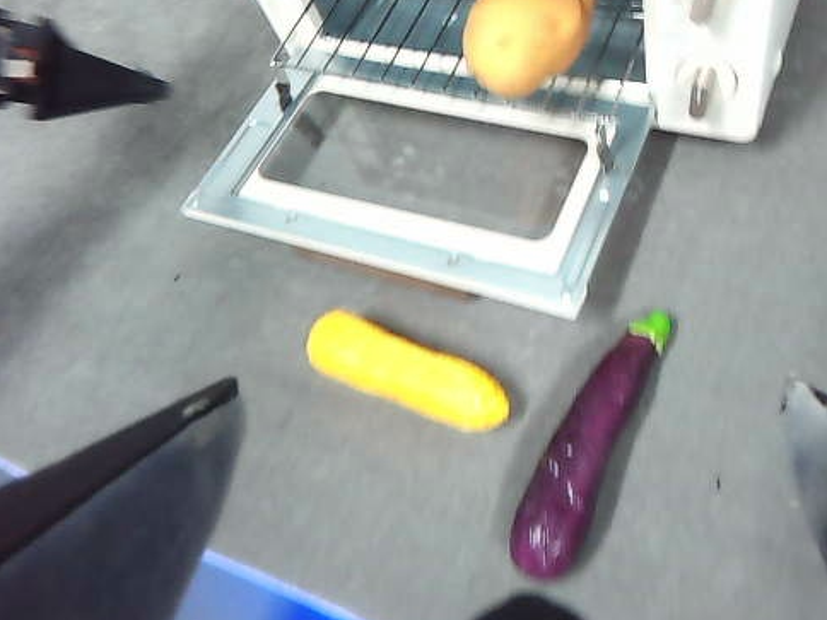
To get to the dark purple eggplant-like vegetable, does the potato need to travel up or down in the frame?
a) up
b) down
Answer: b
The dark purple eggplant-like vegetable to the right of fingertips?
a) Yes
b) No
Answer: a
